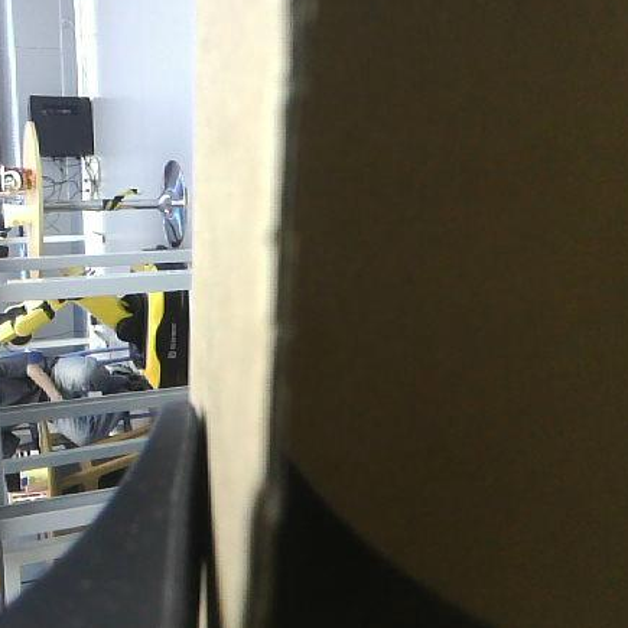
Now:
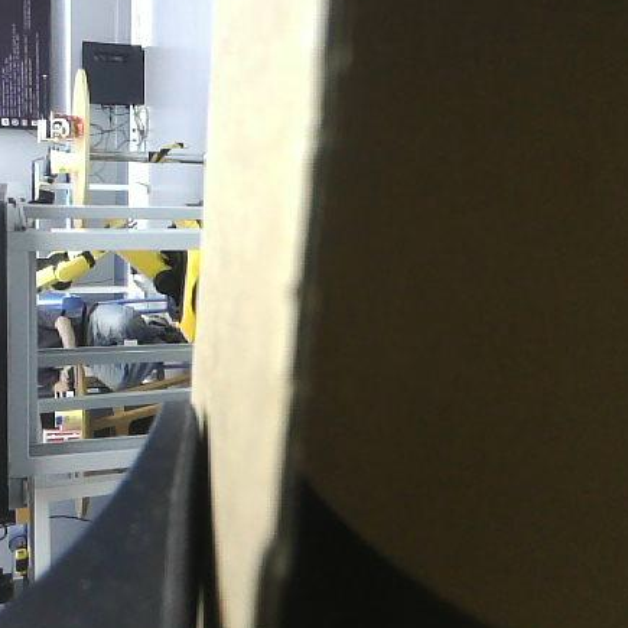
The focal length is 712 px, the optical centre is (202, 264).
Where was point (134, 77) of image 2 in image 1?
[84, 128]
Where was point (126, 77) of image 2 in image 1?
[75, 128]
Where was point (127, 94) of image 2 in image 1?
[77, 145]
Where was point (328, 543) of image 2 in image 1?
on the gripper
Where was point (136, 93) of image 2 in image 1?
[86, 143]
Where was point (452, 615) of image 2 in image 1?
on the gripper
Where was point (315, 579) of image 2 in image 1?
on the gripper
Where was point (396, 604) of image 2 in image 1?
on the gripper
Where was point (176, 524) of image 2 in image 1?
on the gripper
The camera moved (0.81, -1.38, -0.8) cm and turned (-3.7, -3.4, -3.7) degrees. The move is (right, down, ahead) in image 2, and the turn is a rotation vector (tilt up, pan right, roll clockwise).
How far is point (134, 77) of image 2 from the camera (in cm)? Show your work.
In image 1: (84, 128)
Lens distortion: small
Corrected for the turn = (84, 128) rotated by (3.7, 3.4, 3.7) degrees = (136, 75)
Disparity in x = 136 - 134 = 2 px, too small to triangulate
Depth ≈ 546.3 cm
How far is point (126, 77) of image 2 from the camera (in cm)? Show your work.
In image 1: (75, 128)
Lens distortion: small
Corrected for the turn = (75, 128) rotated by (3.7, 3.4, 3.7) degrees = (127, 74)
Disparity in y = 74 - 77 = -3 px, too small to triangulate
Depth ≈ 545.6 cm
